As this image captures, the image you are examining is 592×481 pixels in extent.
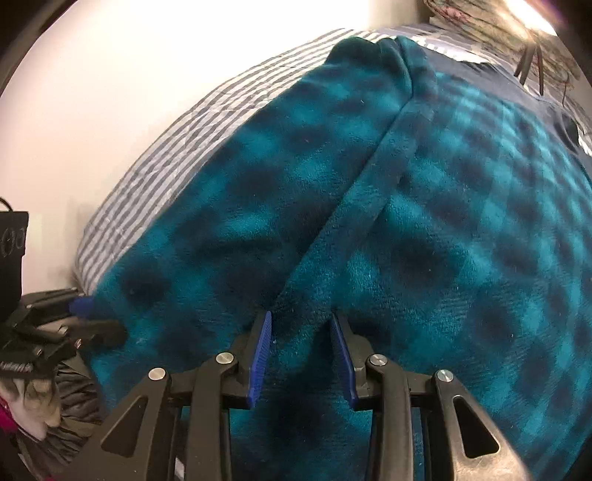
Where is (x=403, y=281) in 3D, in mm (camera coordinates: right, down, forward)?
(70, 16, 132)

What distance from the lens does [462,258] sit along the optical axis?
5.09 inches

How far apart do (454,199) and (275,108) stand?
0.18 m

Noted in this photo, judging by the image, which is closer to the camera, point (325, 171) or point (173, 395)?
point (173, 395)

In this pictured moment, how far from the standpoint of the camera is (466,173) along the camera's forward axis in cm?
14.9

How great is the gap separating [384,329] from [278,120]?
192 millimetres

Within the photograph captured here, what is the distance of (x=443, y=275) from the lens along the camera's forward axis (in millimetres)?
129

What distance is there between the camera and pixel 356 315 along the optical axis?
0.419 ft

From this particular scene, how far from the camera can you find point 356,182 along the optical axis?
6.13 inches

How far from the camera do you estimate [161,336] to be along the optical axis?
138 millimetres

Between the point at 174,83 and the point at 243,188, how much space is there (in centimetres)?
26.5

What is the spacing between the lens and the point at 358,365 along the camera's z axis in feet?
0.25

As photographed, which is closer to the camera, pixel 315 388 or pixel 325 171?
pixel 315 388

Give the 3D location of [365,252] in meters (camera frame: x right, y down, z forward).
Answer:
(0.047, -0.003, 0.144)

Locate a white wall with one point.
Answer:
(130, 74)

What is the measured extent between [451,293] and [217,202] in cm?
18.5

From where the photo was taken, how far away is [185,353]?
13.1 centimetres
